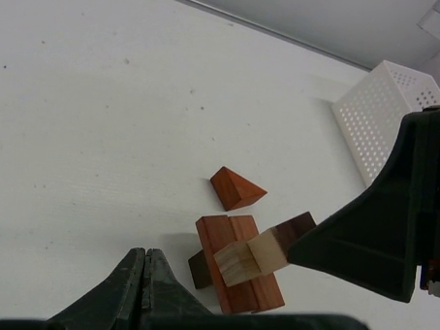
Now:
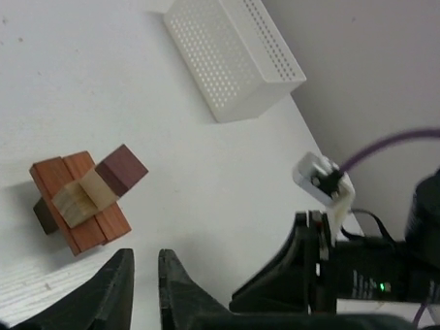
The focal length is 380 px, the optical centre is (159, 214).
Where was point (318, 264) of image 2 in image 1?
moved
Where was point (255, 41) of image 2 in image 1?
hidden
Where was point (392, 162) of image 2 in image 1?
out of view
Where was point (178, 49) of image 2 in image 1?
[344, 136]
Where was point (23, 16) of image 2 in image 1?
[208, 89]
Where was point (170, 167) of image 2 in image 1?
hidden
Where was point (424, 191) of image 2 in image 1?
moved
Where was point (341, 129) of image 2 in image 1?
out of view
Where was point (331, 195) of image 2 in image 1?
moved
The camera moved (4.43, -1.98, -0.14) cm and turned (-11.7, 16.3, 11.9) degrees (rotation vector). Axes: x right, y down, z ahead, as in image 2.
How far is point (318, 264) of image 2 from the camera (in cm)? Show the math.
Same point in image 1: it moved, so can't triangulate
Depth by eye ≈ 31.6 cm
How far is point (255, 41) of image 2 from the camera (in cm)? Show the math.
Same point in image 1: hidden, so can't triangulate
Depth by eye ≈ 62.3 cm
